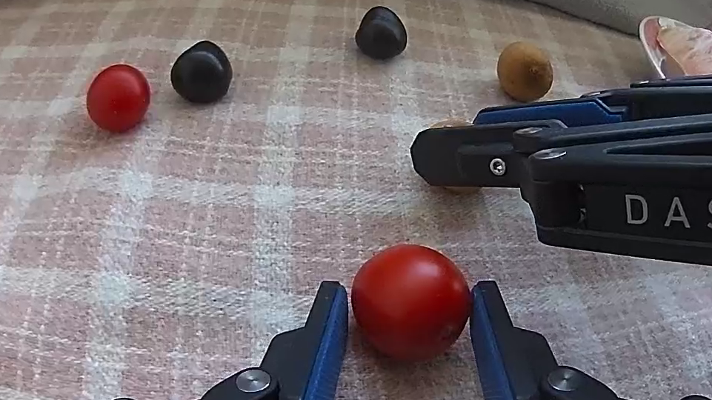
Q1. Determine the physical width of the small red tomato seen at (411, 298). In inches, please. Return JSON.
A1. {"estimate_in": 1.2}

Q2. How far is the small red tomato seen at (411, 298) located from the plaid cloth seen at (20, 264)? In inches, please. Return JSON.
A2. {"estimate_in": 4.8}

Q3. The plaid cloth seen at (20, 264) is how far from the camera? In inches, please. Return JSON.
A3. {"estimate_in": 4.0}

